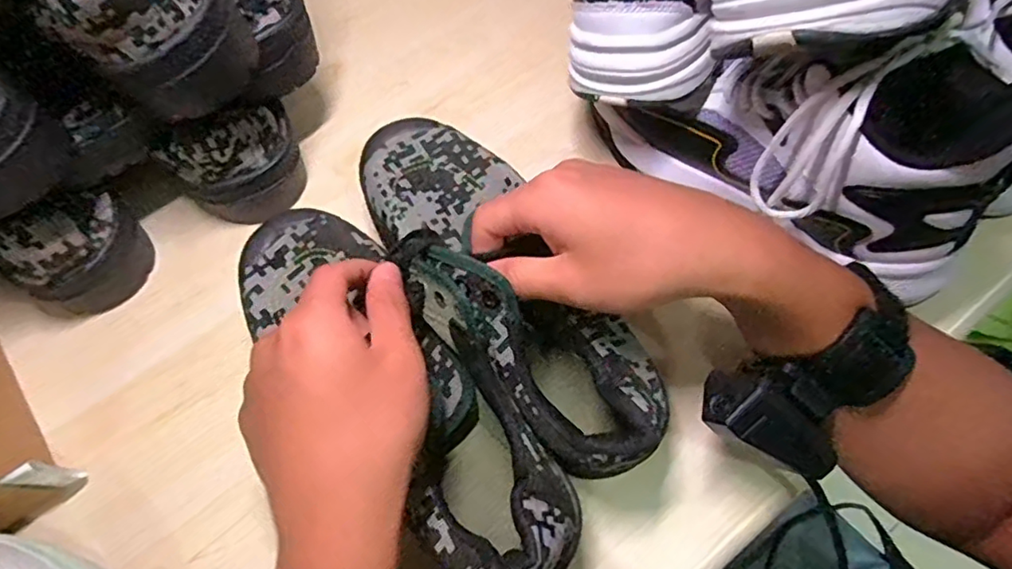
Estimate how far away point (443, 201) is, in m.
0.287
